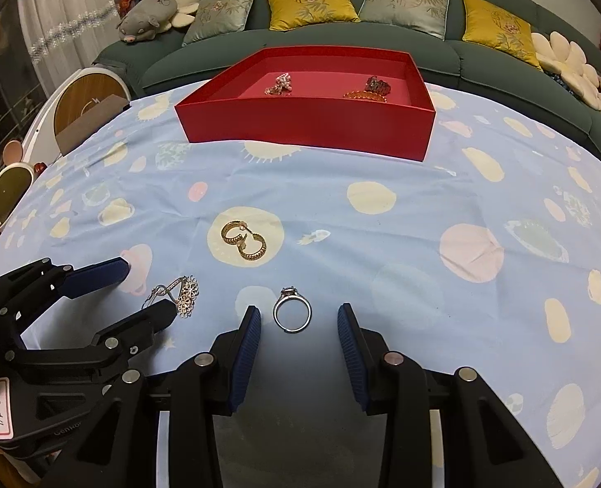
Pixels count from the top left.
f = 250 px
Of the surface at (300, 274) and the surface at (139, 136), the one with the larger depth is the surface at (139, 136).
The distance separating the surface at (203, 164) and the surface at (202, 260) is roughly 0.107 m.
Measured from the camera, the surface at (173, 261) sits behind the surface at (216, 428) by 0.062 m.
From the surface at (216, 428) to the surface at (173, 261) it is 0.110 m.
